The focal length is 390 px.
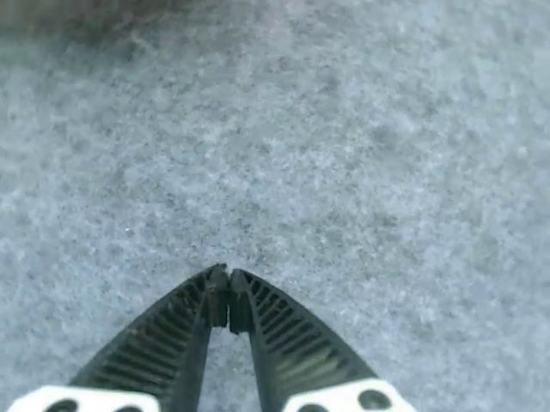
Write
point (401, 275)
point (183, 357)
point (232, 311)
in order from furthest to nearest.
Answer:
point (401, 275)
point (232, 311)
point (183, 357)

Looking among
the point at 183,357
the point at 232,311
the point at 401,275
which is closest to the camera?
the point at 183,357

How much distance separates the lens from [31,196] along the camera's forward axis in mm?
147

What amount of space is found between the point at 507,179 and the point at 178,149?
4.58 inches

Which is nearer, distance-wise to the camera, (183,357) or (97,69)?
(183,357)

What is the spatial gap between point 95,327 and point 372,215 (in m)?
0.10

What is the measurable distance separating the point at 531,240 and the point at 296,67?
10.1cm

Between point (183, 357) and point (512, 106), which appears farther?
point (512, 106)

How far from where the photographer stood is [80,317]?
139mm

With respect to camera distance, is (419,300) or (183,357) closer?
(183,357)

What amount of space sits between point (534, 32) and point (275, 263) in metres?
0.12

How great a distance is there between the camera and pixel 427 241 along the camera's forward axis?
134 mm

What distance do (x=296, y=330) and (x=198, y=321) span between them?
0.03 meters

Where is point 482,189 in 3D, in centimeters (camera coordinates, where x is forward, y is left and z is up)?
(13.5, -7.3, 0.3)

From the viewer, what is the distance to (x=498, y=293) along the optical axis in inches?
5.14

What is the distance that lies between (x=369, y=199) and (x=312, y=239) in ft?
0.08

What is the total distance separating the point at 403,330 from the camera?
0.432ft

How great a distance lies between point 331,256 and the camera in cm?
13.6

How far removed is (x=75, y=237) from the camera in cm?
14.3

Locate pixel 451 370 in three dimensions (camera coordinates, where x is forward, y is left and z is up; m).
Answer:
(0.129, -0.060, -0.056)

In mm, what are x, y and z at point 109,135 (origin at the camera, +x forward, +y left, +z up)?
(148, 60, 24)

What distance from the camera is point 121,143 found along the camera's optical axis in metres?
0.15

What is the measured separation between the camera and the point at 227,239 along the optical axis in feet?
0.46
